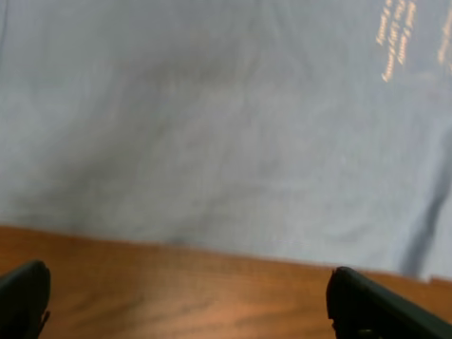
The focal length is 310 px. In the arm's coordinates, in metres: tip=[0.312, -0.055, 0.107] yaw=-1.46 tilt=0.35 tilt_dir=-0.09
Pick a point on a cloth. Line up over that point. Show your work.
Cloth: pixel (248, 125)
Spot straight below the gripper: (177, 198)
Gap right in the image ~ 0.047 m
Gap up in the image ~ 0.050 m
Image right, in the arm's axes = (cos(yaw), sin(yaw)) = (cos(-1.46), sin(-1.46)) = (0.111, -0.994)
Image up, in the arm's axes = (-sin(yaw), cos(yaw)) = (0.994, 0.111)
Move = gap right * image right + gap up * image up = 0.047 * (0.111, -0.994) + 0.050 * (0.994, 0.111) = (0.055, -0.041) m
Target = tip + move = (0.312, -0.055) + (0.055, -0.041) = (0.367, -0.096) m
Length of the move = sqrt(0.055**2 + (-0.041)**2) = 0.069 m
Lined up before moving (within 0.02 m)? 0.069 >= 0.02, so no
